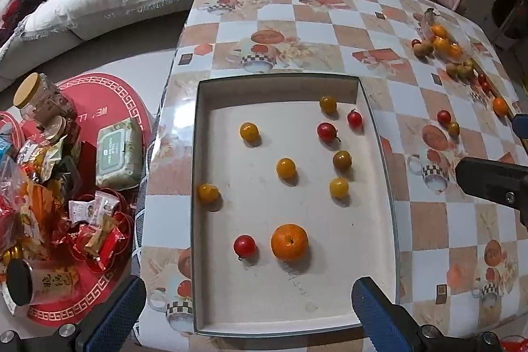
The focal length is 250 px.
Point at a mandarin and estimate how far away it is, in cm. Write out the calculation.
Position in the image: (289, 242)
Endpoints: (286, 223), (292, 262)
Size in the image = √((292 − 286)² + (262 − 223)²) = 39 px
True size ≈ 3.8 cm
Distance = focal length × true size / size in the image = 250 × 3.8 / 39 = 24.4 cm
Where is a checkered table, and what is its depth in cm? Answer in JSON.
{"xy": [285, 36], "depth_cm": 33.0}
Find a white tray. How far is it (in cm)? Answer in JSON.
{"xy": [386, 189], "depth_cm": 24.0}
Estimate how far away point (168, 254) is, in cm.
27.3
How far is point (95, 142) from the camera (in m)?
0.543
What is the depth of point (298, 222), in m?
0.265
